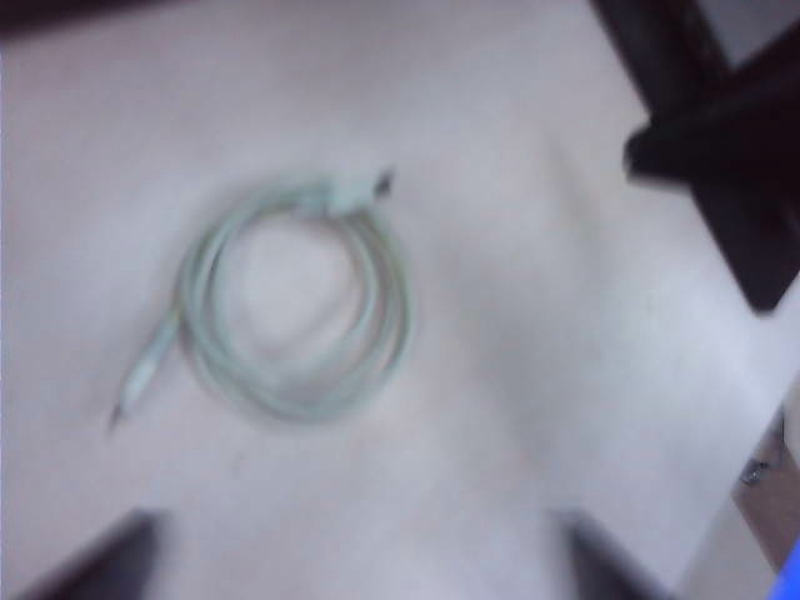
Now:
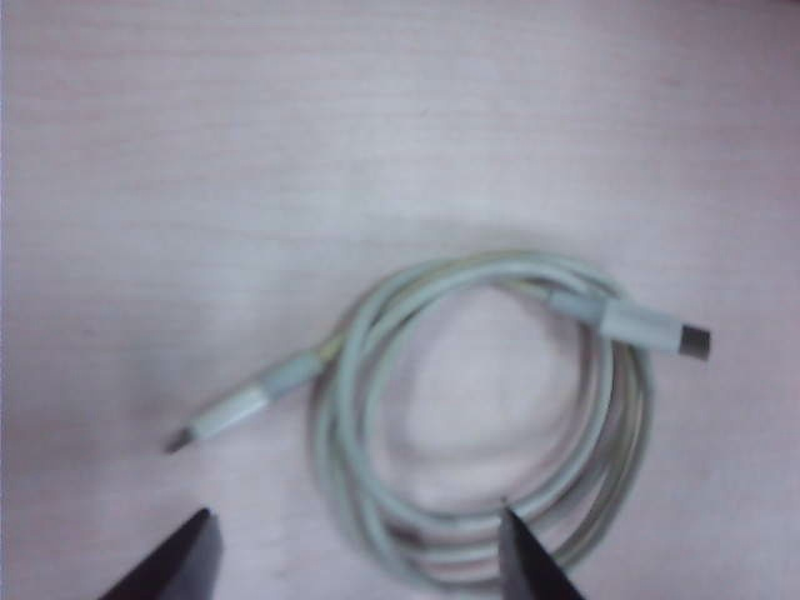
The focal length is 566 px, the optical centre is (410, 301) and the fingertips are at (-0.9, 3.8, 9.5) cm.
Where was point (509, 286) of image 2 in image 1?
[266, 223]
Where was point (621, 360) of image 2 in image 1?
[360, 228]
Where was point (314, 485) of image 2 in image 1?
[215, 401]
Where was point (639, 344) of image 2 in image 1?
[352, 208]
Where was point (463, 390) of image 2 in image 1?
[280, 298]
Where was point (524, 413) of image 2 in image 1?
[325, 289]
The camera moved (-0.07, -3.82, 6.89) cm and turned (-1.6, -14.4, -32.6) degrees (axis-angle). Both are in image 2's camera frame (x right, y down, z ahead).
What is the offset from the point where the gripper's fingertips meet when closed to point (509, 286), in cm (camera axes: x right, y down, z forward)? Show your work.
In image 1: (266, 223)
Lens distortion: small
With the camera's turn undone = (266, 223) rotated by (1.6, 14.4, 32.6) degrees = (471, 184)
Shift in y = 184 - 286 = -102 px
Pixels from centre = 184 - 301 = -117 px
Depth = (focal length * move down - pixels from centre * move ahead) / shift = (566 * (-3.82) - (-117) * 6.89) / (-102) = (-2162.12 - (-806.13)) / (-102) = -1355.99 / (-102) = 13.3 cm
Right of the camera = (x - centre x) * depth / focal length = (509 - 410) * 13.3 / 566 = 2.3 cm
Down from the camera = (y - centre y) * depth / focal length = (286 - 301) * 13.3 / 566 = -0.4 cm
From the fingertips = (right, down, depth) - fingertips = (2.3, -0.4, 13.3) - (-0.9, 3.8, 9.5) = (3.2, -4.2, 3.8) cm
Would closing now pinch that exact spot? no
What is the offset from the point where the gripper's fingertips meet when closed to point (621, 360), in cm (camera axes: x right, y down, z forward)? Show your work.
In image 1: (360, 228)
Lens distortion: small
With the camera's turn undone = (360, 228) rotated by (1.6, 14.4, 32.6) degrees = (549, 236)
Shift in y = 236 - 360 = -124 px
Pixels from centre = 236 - 301 = -65 px
Depth = (focal length * move down - pixels from centre * move ahead) / shift = (566 * (-3.82) - (-65) * 6.89) / (-124) = (-2162.12 - (-447.85)) / (-124) = -1714.27 / (-124) = 13.8 cm
Right of the camera = (x - centre x) * depth / focal length = (621 - 410) * 13.8 / 566 = 5.1 cm
Down from the camera = (y - centre y) * depth / focal length = (360 - 301) * 13.8 / 566 = 1.4 cm
From the fingertips = (right, down, depth) - fingertips = (5.1, 1.4, 13.8) - (-0.9, 3.8, 9.5) = (6.0, -2.4, 4.3) cm
Would closing now pinch that exact spot? no
